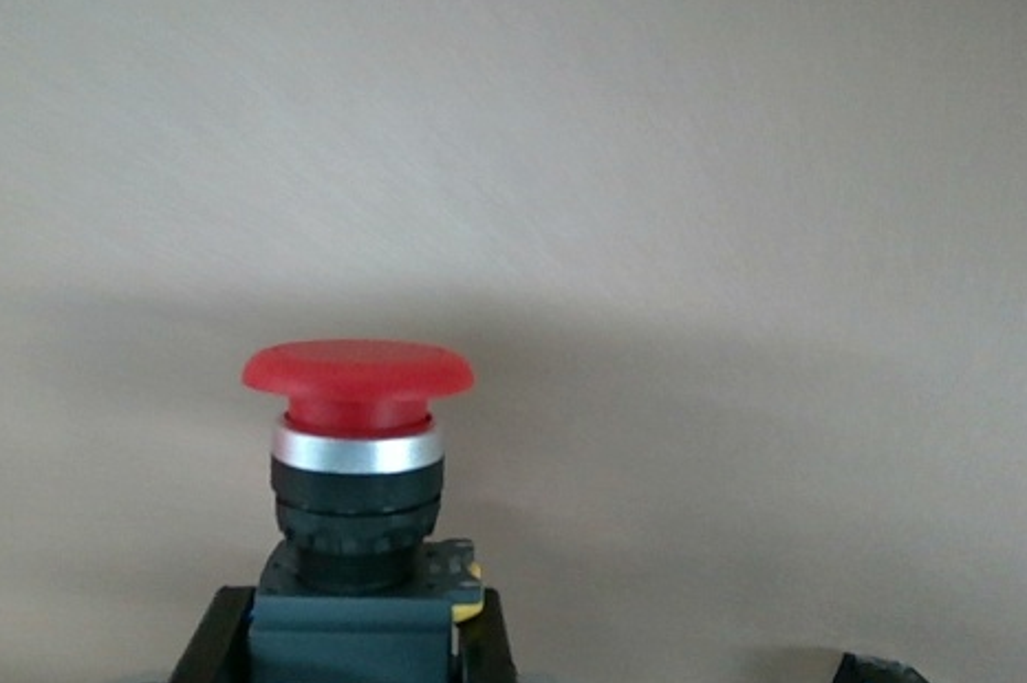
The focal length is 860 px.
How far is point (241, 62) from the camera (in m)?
0.215
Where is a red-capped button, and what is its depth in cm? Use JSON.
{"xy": [360, 391], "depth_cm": 13.6}
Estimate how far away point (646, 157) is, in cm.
21.5
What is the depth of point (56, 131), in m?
0.216
